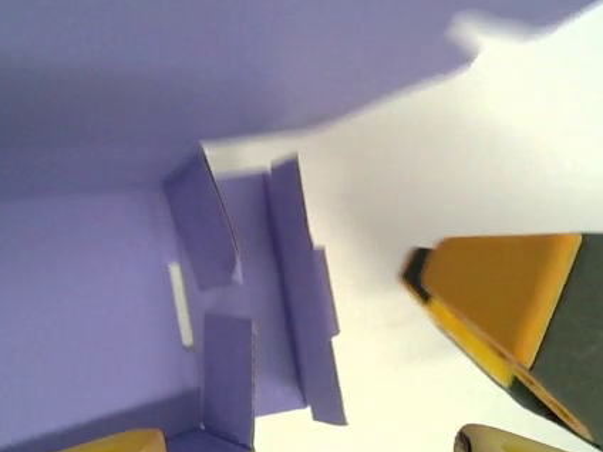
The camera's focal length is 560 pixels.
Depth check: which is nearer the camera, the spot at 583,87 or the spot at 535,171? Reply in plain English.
Looks like the spot at 535,171.
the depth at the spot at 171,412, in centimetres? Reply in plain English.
The depth is 21.5 cm.
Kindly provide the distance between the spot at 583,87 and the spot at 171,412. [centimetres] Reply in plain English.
They're about 46.3 cm apart.
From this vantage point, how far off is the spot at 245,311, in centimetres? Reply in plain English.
Maybe 24.0 cm.
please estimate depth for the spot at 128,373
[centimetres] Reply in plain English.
I'd say 20.6 cm.
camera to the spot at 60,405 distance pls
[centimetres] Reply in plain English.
I'd estimate 18.9 cm.
